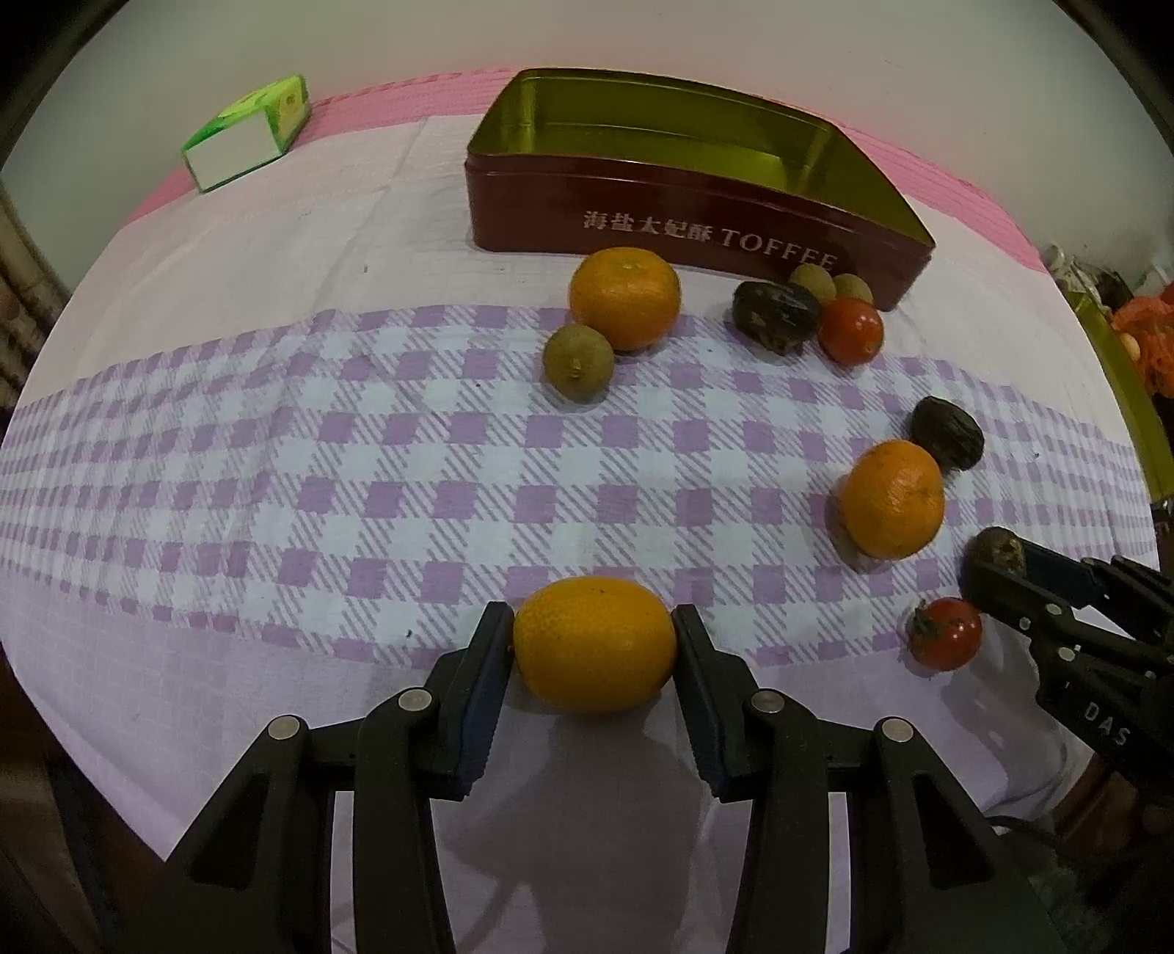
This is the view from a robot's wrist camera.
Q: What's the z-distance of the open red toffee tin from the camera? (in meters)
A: About 0.146 m.
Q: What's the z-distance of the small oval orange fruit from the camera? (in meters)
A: About 0.097 m.
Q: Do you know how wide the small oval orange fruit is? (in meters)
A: About 0.039 m.
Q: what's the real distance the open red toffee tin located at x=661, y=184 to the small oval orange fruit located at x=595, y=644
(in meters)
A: About 0.165 m.
